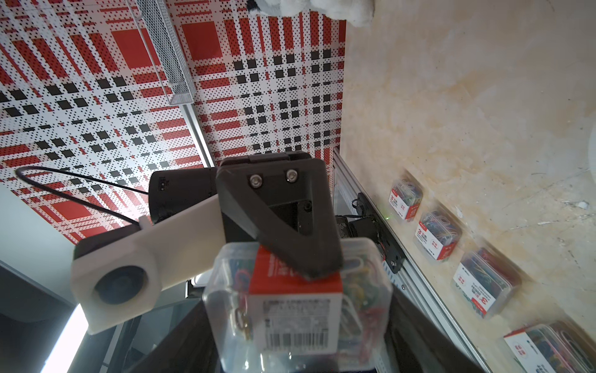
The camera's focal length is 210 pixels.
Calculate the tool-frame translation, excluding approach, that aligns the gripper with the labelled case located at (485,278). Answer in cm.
Right by 21.4 cm, then down by 11.3 cm.

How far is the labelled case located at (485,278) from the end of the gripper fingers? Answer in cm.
Roughly 26.6 cm.

